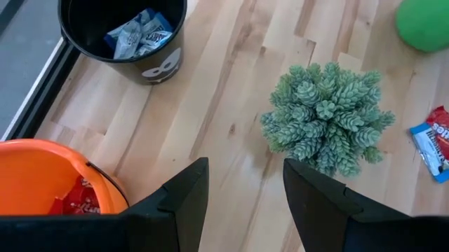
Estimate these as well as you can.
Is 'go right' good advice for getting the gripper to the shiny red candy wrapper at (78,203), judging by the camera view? no
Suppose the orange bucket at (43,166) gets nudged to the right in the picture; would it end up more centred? yes
